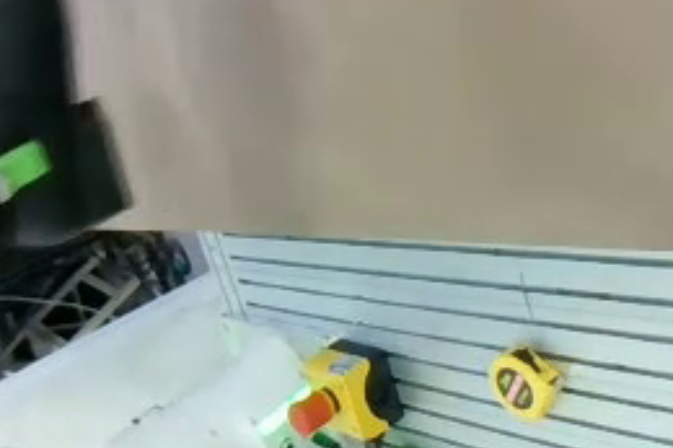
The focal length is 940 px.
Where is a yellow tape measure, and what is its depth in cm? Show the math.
Position in the image: (524, 379)
Edges: (493, 362), (551, 401)
Apparent span = sqrt((551 - 493)**2 + (401 - 362)**2) = 70 px
Real span ~ 5.9 cm
Distance from the camera = focal length * real span / apparent span = 940 * 5.9 / 70 = 79.2 cm
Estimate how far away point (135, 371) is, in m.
2.087
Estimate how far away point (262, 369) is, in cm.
101.5
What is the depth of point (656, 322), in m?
0.657
